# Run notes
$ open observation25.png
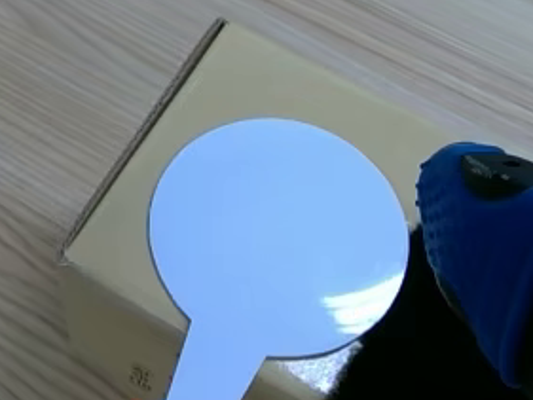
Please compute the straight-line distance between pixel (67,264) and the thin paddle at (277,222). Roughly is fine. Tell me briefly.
Estimated: 6 centimeters.
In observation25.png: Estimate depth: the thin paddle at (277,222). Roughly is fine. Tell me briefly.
Somewhere near 20 centimeters.
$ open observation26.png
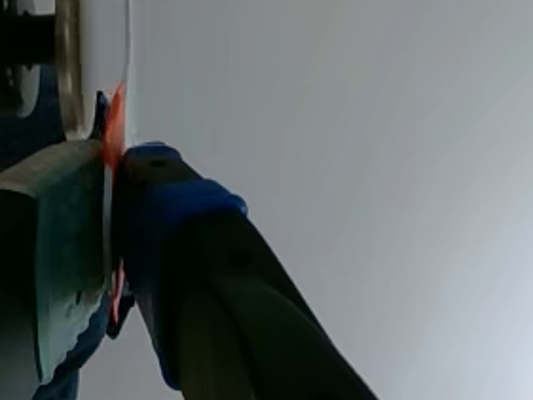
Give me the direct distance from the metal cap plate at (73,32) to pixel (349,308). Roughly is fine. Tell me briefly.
The distance is about 135 centimeters.
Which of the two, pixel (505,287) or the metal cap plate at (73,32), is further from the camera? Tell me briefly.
That's pixel (505,287).
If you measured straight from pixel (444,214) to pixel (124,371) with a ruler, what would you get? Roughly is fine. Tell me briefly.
roughly 72 centimeters
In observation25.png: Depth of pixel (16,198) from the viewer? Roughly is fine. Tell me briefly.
Depth: 30 centimeters.
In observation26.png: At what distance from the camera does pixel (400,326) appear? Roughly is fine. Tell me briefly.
It's 151 centimeters away.
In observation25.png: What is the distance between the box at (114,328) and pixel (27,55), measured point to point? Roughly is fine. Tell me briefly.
roughly 17 centimeters
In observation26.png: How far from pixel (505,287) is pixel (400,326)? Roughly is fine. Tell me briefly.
My estimate is 21 centimeters.
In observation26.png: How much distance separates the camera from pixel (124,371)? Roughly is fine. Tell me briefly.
Approximately 154 centimeters.
